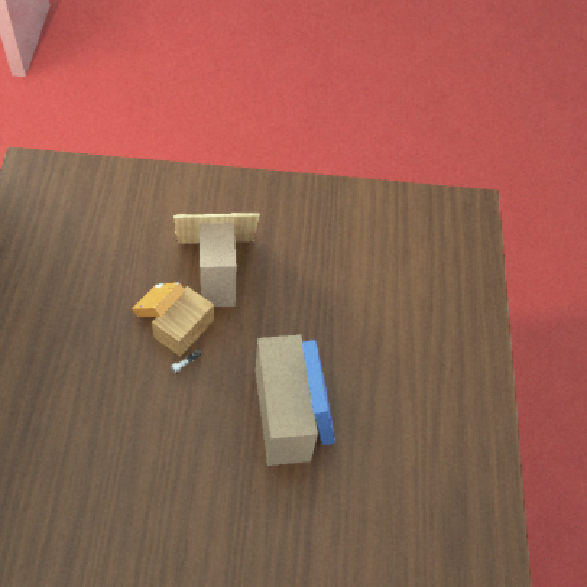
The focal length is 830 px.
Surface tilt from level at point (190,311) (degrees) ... 0
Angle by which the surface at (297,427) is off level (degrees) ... 1
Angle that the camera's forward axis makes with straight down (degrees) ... 32
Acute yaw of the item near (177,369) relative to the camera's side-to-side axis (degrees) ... 41
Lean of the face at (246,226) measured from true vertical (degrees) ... 21
